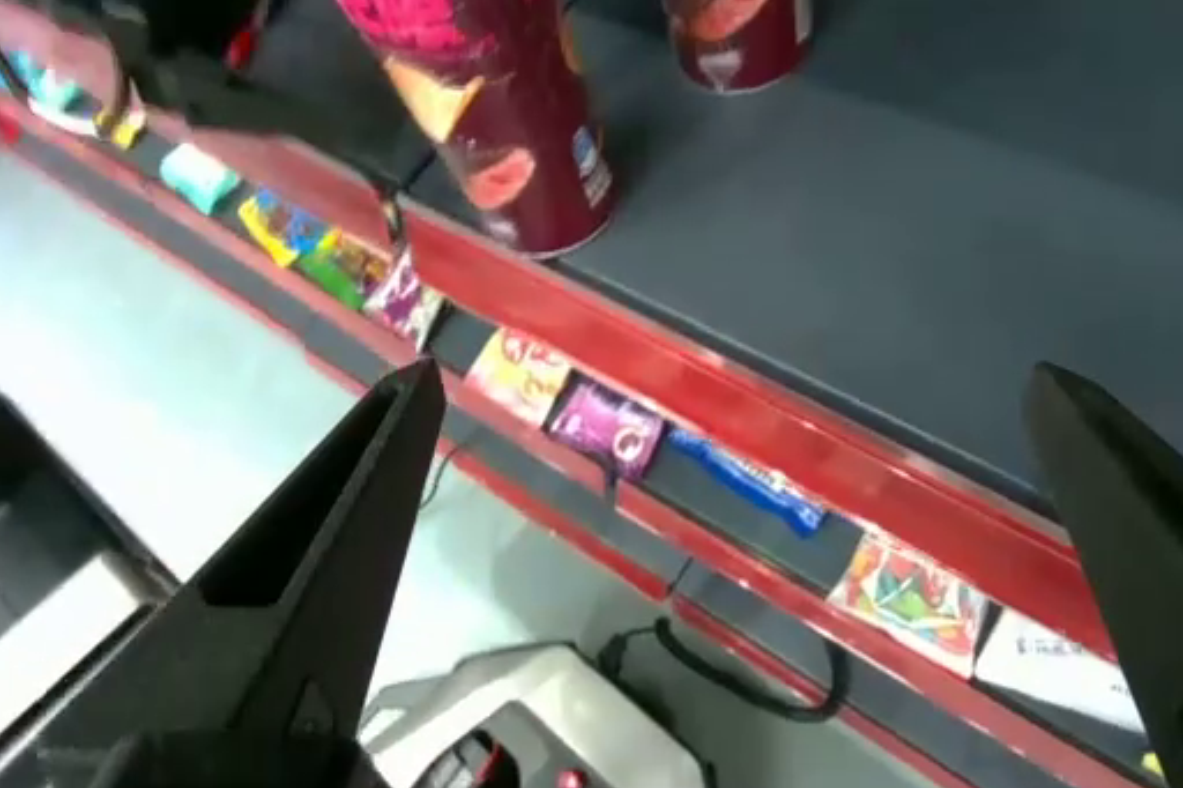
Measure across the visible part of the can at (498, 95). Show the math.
Real size ≈ 5.9 cm
Edge pixels: (430, 139), (572, 48)
Apparent size = √((572 - 430)² + (139 - 48)²) = 169 px
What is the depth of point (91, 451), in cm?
150.8
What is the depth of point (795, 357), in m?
0.290
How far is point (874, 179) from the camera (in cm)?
32.0
